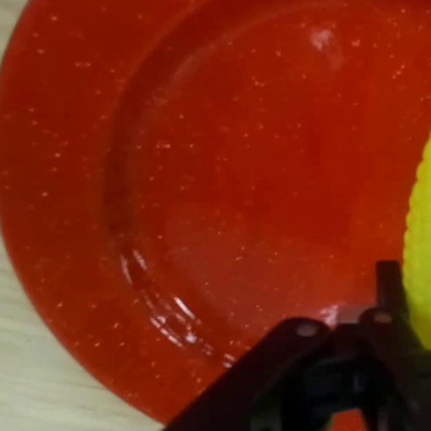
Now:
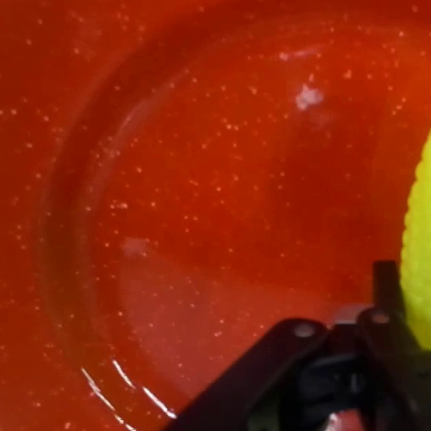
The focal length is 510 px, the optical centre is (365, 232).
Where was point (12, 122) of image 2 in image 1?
[86, 73]
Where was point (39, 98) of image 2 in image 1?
[108, 54]
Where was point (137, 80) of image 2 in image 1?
[185, 41]
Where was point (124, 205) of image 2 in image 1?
[167, 145]
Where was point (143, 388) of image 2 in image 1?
[177, 301]
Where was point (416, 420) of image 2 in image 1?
on the gripper
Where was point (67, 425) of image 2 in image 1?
[116, 326]
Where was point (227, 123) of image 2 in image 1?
[255, 80]
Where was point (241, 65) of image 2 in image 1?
[269, 32]
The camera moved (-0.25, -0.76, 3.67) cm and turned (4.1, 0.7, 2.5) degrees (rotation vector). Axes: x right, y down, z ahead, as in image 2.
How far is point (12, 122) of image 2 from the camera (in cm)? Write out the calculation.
Match in image 1: (86, 73)
Lens distortion: small
Corrected for the turn = (86, 73) rotated by (-4.1, -0.7, -2.5) degrees = (77, 123)
Shift in x = 77 - 12 = 65 px
Pixels from centre = 77 - 365 = -288 px
Depth = (focal length · move right - pixels from centre · move ahead) / shift = (510 · (-0.25) - (-288) · 3.67) / 65 = (-127.5 - (-1056.96)) / 65 = 929.46 / 65 = 14.3 cm
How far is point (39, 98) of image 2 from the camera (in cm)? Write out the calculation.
Match in image 1: (108, 54)
Lens distortion: small
Corrected for the turn = (108, 54) rotated by (-4.1, -0.7, -2.5) degrees = (99, 104)
Shift in x = 99 - 39 = 60 px
Pixels from centre = 99 - 365 = -266 px
Depth = (focal length · move right - pixels from centre · move ahead) / shift = (510 · (-0.25) - (-266) · 3.67) / 60 = (-127.5 - (-976.22)) / 60 = 848.72 / 60 = 14.1 cm
